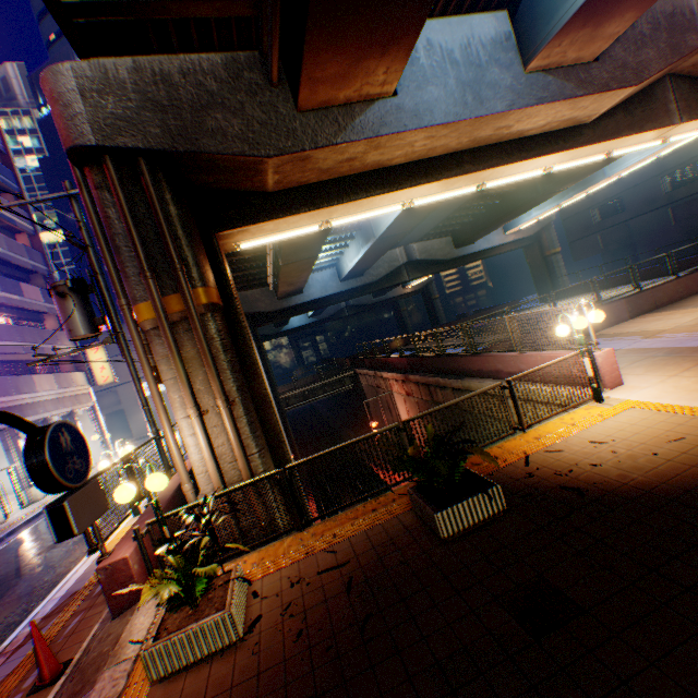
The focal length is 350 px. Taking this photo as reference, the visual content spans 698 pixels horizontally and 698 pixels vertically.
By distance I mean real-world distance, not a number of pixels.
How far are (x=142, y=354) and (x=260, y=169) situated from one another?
14.6ft

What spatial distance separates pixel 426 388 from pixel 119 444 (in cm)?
3269

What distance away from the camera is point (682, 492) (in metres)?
4.34

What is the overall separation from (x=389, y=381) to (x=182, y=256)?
18.0 metres

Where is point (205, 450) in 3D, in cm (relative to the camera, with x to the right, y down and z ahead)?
(-268, 191, 653)

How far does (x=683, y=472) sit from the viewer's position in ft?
15.4

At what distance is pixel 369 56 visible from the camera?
6.09 meters

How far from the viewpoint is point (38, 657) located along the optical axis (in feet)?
16.1

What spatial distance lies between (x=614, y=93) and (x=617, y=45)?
1135 millimetres

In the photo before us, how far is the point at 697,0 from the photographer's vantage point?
923cm

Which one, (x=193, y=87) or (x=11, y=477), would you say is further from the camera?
(x=11, y=477)

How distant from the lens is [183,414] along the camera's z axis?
22.3 ft

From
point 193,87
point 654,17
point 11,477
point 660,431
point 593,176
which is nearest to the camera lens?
point 660,431

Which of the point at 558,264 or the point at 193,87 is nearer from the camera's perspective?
the point at 193,87

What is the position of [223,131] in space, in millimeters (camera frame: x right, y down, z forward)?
(-2349, -4057, 6508)

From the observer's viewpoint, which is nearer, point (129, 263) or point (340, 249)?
point (129, 263)

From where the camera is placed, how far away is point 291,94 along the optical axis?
6.84 metres

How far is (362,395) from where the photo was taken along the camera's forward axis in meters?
32.9

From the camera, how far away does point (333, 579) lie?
4.82 m

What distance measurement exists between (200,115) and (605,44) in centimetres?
917

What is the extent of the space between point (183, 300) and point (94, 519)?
178 inches

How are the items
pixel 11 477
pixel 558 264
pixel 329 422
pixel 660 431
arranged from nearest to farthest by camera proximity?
pixel 660 431
pixel 11 477
pixel 558 264
pixel 329 422

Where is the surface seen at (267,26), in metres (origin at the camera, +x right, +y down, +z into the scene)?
(-1.41, -5.59, 6.06)
